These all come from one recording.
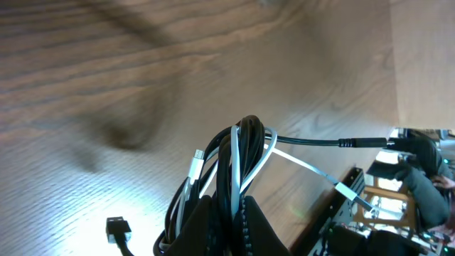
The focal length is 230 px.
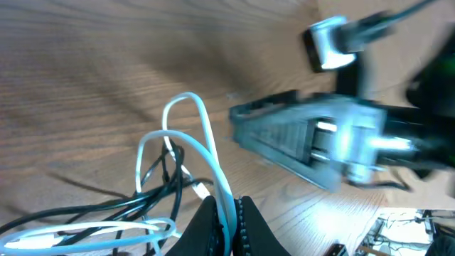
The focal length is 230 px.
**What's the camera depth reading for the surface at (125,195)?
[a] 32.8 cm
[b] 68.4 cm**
a

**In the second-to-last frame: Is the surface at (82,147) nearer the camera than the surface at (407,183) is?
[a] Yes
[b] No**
a

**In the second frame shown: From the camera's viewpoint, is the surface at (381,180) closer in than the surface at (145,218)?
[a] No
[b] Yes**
a

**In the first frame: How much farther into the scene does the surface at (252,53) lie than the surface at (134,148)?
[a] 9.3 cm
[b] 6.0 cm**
a

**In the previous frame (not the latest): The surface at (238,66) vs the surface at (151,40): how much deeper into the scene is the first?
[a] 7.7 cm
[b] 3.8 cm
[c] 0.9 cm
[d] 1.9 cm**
a

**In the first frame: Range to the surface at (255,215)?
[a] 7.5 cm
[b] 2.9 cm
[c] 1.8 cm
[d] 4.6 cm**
a

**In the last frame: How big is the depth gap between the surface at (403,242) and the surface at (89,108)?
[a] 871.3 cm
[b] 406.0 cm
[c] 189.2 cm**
c

